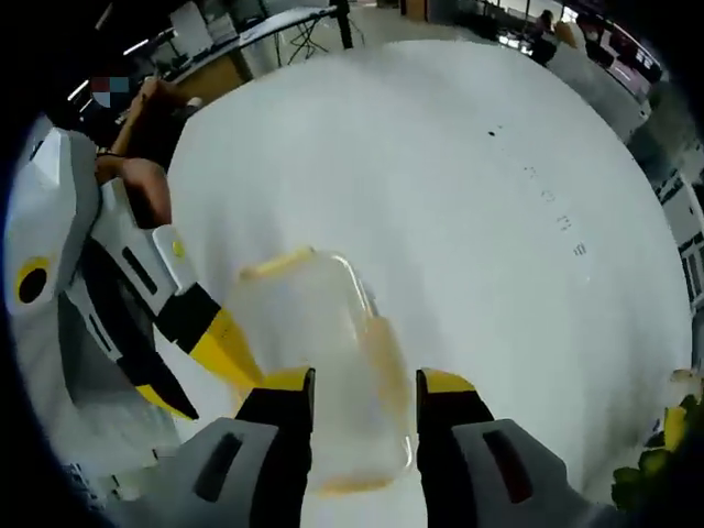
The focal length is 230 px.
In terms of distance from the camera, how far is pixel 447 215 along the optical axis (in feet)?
0.78

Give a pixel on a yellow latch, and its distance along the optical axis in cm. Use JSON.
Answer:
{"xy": [389, 356], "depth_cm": 20.0}

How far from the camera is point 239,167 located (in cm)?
30.4

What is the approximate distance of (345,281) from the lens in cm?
22.7

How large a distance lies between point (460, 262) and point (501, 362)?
0.11 m

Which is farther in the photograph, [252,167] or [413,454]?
[252,167]

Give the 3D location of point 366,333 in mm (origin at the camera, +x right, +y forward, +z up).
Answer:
(5, 209, -61)

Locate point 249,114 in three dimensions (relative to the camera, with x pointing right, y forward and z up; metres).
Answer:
(-0.229, 0.359, 0.311)

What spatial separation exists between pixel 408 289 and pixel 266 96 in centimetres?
49.9

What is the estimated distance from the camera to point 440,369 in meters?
0.19

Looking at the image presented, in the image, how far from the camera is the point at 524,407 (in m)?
0.16

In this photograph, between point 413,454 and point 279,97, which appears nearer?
point 413,454

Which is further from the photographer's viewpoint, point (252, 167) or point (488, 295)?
point (252, 167)

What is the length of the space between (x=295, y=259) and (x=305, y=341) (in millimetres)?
87

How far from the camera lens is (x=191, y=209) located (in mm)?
293

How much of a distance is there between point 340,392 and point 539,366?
0.21 meters

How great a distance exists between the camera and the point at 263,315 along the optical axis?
226 mm

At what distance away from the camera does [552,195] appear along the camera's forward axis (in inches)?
9.07
